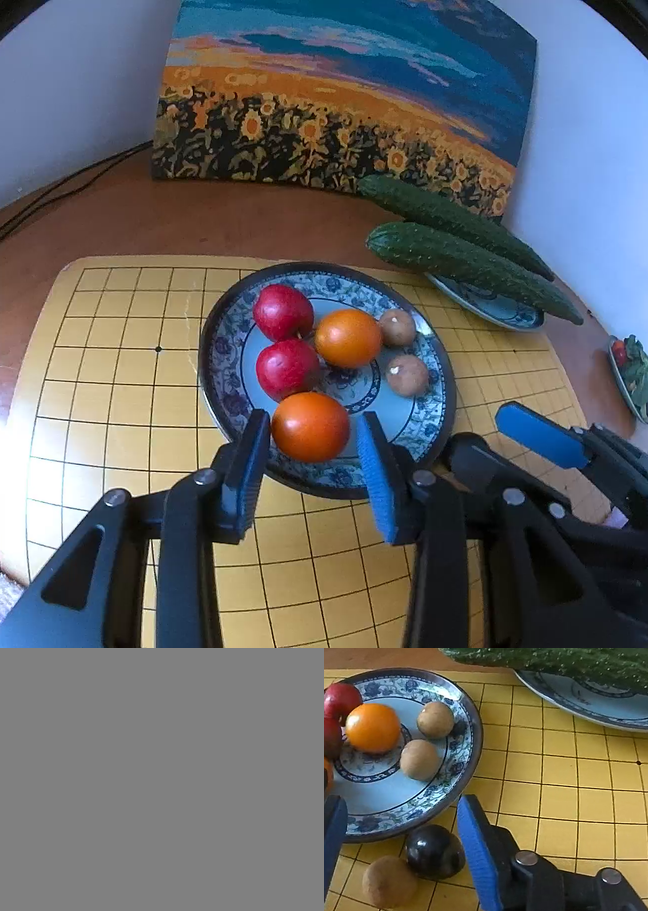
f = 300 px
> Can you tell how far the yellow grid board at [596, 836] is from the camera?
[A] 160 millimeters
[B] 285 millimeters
A
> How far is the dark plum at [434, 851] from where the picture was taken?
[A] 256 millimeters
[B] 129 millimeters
B
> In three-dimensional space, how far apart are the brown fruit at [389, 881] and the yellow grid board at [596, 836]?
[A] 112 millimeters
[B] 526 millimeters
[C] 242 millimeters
A
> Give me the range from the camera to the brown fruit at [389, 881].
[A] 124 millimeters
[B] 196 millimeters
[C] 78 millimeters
A
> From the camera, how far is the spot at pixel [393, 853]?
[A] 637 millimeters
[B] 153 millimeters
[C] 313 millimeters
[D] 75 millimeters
B
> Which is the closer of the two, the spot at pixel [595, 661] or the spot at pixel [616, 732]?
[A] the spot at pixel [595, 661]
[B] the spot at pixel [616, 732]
A
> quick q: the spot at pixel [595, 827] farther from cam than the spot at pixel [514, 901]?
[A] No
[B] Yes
B
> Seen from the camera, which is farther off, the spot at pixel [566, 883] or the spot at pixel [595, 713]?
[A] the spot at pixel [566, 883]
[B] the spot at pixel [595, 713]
B
